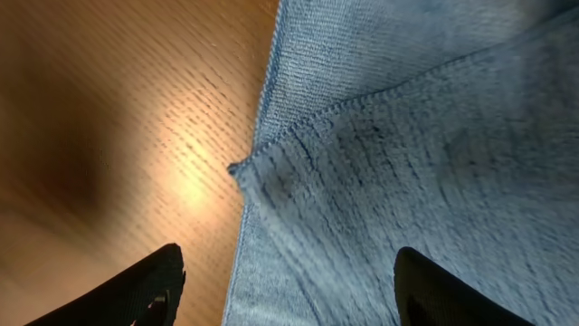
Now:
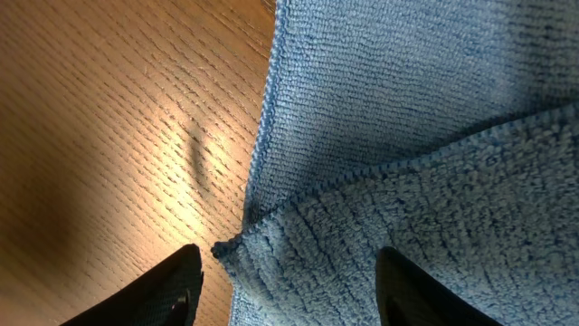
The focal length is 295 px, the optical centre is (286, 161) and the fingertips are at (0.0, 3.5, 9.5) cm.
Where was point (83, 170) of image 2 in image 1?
[117, 114]
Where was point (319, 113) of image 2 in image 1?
[314, 61]
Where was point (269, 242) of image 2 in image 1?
[273, 161]
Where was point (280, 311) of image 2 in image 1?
[280, 218]
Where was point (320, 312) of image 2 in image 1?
[312, 220]
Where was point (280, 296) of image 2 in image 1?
[281, 205]
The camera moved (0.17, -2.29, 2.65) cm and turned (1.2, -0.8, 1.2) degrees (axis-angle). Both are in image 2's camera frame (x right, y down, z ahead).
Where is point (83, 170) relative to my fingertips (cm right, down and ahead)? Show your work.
Match in image 1: (117, 114)
Lens distortion: small
Corrected for the turn = (117, 114) rotated by (-1.2, 0.8, -1.2) degrees = (122, 124)
Parallax in y = 124 - 170 = -46 px
Pixels from centre = 124 - 161 = -37 px
Depth = (focal length * move down - pixels from centre * move ahead) / parallax = (295 * (-2.29) - (-37) * 2.65) / (-46) = (-675.55 - (-98.05)) / (-46) = -577.5 / (-46) = 12.6 cm
Right of the camera = (x - centre x) * depth / focal length = (83 - 286) * 12.6 / 295 = -8.7 cm
Down from the camera = (y - centre y) * depth / focal length = (170 - 161) * 12.6 / 295 = 0.4 cm
From the fingertips = (right, down, depth) - fingertips = (-8.7, 0.4, 12.6) - (0.0, 3.5, 9.5) = (-8.7, -3.1, 3.1) cm
Between the fingers? no
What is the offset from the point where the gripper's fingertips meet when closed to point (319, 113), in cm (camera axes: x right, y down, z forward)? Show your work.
Match in image 1: (314, 61)
Lens distortion: small
Corrected for the turn = (314, 61) rotated by (-1.2, 0.8, -1.2) degrees = (316, 67)
Parallax in y = 67 - 113 = -46 px
Pixels from centre = 67 - 161 = -94 px
Depth = (focal length * move down - pixels from centre * move ahead) / parallax = (295 * (-2.29) - (-94) * 2.65) / (-46) = (-675.55 - (-249.1)) / (-46) = -426.45 / (-46) = 9.3 cm
Right of the camera = (x - centre x) * depth / focal length = (319 - 286) * 9.3 / 295 = 1.0 cm
Down from the camera = (y - centre y) * depth / focal length = (113 - 161) * 9.3 / 295 = -1.5 cm
From the fingertips = (right, down, depth) - fingertips = (1.0, -1.5, 9.3) - (0.0, 3.5, 9.5) = (1.0, -5.0, -0.2) cm
Between the fingers? no
